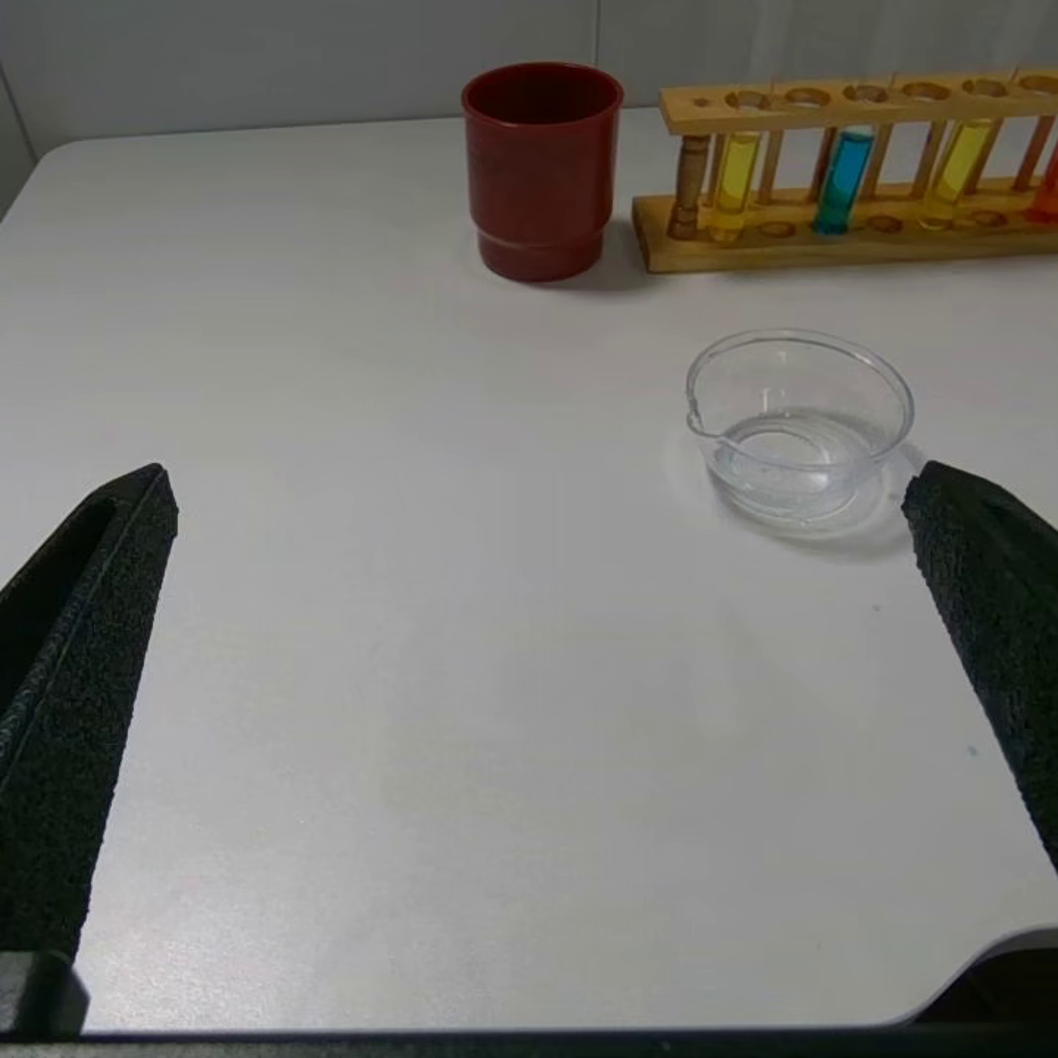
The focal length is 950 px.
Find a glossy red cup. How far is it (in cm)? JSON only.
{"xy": [544, 218], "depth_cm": 48.4}
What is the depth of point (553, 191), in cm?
47.4
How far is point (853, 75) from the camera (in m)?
0.652
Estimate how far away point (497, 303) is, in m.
0.493
